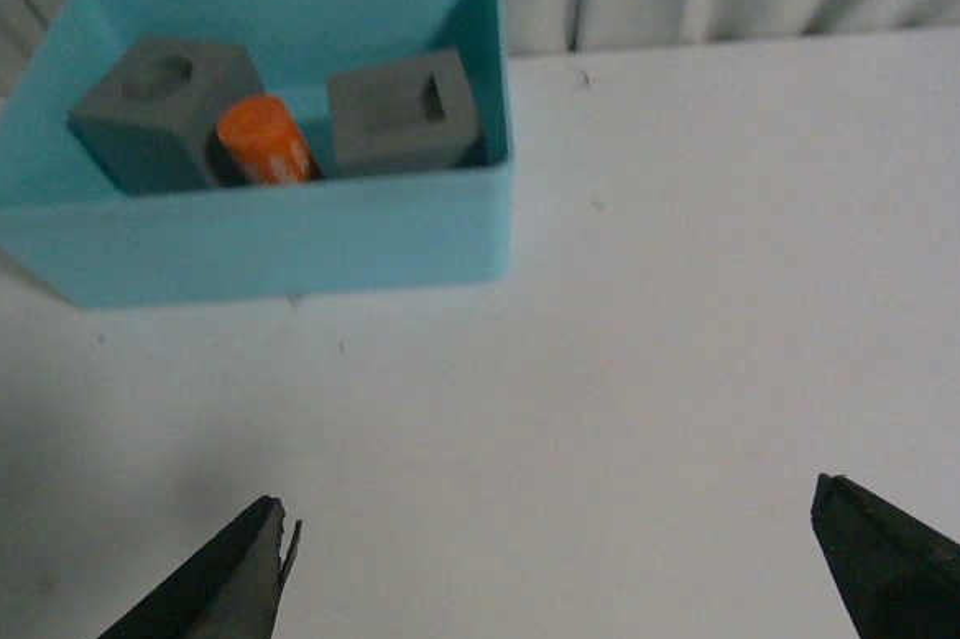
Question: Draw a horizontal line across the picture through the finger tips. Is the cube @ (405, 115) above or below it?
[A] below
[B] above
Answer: B

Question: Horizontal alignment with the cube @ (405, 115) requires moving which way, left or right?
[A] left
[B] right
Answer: A

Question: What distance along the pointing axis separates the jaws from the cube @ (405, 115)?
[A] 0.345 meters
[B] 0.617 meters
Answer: A

